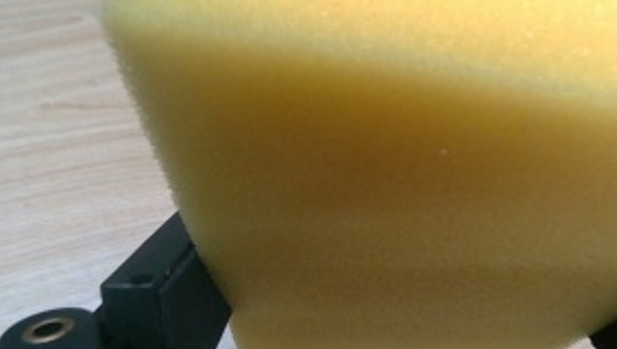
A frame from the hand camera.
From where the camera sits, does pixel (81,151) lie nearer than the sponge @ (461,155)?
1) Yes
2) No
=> 2
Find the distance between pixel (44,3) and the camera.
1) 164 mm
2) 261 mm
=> 2
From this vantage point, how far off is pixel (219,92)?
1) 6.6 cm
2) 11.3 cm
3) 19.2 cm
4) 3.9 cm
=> 4
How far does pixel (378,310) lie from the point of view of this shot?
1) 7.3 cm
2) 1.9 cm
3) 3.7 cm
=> 1
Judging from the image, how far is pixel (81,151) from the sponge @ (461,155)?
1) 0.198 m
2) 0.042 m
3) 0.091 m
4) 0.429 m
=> 1
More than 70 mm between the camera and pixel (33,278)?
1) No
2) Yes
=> 2
